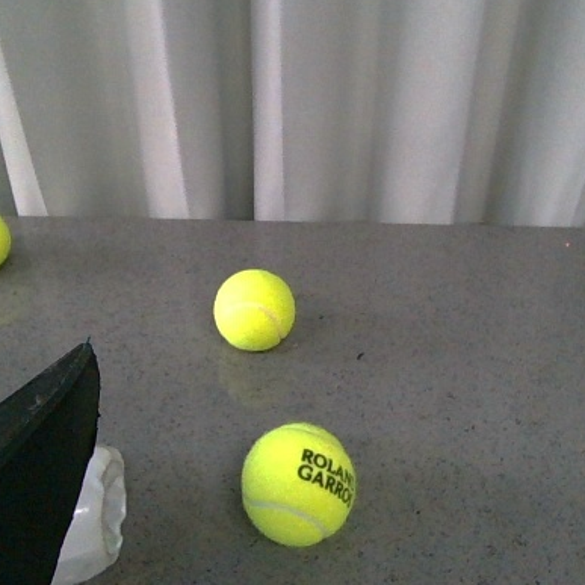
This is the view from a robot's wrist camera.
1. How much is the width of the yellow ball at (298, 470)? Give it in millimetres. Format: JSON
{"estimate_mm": 65}
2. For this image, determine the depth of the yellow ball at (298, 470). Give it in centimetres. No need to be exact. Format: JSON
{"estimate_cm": 33}
